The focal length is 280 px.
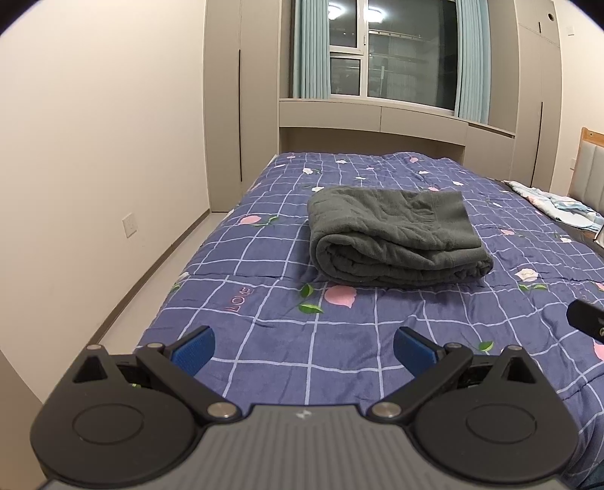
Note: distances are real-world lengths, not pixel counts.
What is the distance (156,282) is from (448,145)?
2.114 metres

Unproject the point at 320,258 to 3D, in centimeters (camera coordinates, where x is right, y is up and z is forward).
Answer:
(1.8, 0.3, 33.8)

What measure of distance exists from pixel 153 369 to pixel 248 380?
0.555ft

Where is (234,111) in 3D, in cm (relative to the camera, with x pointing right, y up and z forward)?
(-48.7, 102.6, 168.5)

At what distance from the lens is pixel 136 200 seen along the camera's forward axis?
1130mm

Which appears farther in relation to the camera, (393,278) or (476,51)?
(476,51)

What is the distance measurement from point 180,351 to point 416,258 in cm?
29.3

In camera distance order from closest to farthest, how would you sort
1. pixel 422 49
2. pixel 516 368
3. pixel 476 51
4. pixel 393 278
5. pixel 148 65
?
pixel 516 368 < pixel 393 278 < pixel 148 65 < pixel 476 51 < pixel 422 49

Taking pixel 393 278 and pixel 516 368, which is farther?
pixel 393 278

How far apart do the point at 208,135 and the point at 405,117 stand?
1374mm

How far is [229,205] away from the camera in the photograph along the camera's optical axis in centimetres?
202.4

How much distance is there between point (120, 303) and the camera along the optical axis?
106.1cm

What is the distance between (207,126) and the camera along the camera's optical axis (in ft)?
5.695

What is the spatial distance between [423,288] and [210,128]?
6.198 ft

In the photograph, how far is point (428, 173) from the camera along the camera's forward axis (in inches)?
41.02

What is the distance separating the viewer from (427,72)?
6.678 feet

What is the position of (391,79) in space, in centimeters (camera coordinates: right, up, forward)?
(79.4, 167.5, 210.3)

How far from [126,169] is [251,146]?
97.5cm

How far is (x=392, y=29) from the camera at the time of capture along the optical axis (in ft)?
6.043

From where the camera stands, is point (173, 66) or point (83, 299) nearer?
point (83, 299)

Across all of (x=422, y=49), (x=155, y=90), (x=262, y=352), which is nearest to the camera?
(x=262, y=352)

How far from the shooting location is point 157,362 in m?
0.078

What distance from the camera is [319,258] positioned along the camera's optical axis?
338mm
